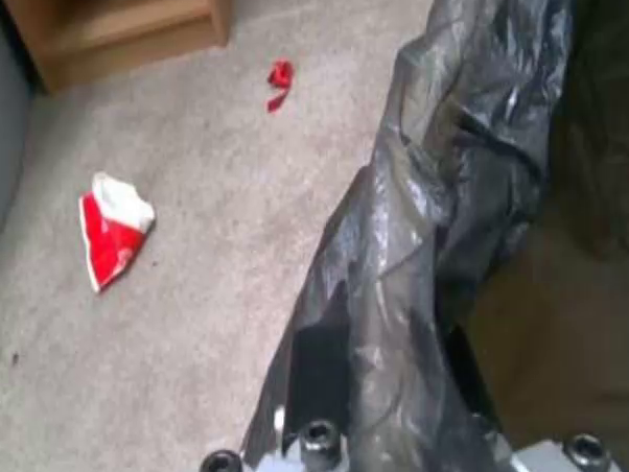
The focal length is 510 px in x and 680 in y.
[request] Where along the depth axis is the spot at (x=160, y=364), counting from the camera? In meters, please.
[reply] 0.603
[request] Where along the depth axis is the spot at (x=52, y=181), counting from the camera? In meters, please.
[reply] 0.866
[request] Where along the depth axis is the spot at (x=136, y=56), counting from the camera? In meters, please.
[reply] 1.084
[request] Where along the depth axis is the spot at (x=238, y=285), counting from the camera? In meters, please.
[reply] 0.650
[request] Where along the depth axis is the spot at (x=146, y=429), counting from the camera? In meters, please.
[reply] 0.559
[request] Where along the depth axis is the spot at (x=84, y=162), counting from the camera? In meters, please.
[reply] 0.877
